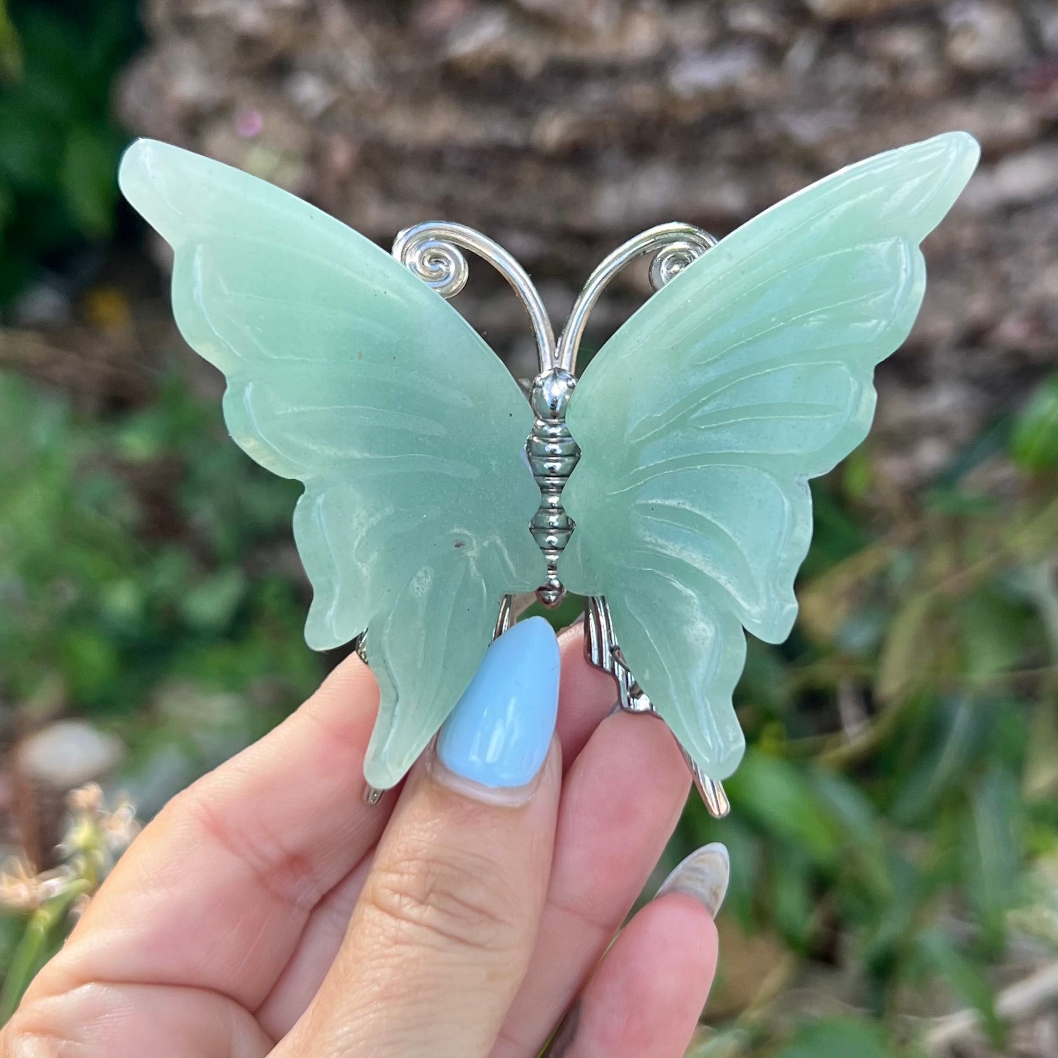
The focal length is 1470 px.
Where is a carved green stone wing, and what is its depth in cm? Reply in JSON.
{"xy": [358, 431], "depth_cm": 15.5}
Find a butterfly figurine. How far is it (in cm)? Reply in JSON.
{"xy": [596, 450], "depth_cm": 16.0}
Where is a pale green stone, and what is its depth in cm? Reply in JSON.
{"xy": [744, 423], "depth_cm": 15.7}
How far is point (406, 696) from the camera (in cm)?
15.5
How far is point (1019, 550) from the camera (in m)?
0.226
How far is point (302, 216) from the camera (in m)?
0.150
